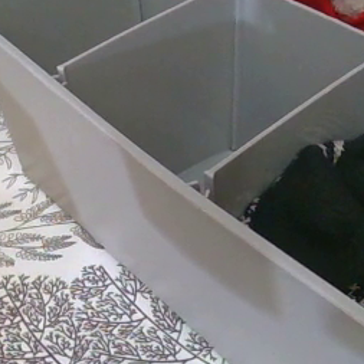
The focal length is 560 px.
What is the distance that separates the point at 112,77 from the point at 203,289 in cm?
7.1

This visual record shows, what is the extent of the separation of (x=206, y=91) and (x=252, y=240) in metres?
0.105

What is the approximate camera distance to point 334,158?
14.7 centimetres

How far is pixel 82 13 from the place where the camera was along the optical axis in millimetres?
229

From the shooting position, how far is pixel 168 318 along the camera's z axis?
0.194m

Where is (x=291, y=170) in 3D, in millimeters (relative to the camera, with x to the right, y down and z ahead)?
(29, -3, 147)

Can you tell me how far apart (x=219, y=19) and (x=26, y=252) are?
113 millimetres

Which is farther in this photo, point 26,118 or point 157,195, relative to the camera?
point 26,118

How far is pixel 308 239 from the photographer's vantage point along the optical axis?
0.432 ft

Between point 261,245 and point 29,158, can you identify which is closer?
point 261,245

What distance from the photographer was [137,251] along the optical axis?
18.4 centimetres

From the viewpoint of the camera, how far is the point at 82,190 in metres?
0.194

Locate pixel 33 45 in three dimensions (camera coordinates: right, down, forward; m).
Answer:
(-0.057, -0.052, 0.219)

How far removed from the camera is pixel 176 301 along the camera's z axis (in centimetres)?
18.5

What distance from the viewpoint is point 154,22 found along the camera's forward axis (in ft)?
0.586

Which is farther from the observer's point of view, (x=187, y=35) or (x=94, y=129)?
(x=187, y=35)

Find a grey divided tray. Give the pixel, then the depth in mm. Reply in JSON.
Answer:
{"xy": [197, 242], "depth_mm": 140}

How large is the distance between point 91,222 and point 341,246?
10.8cm
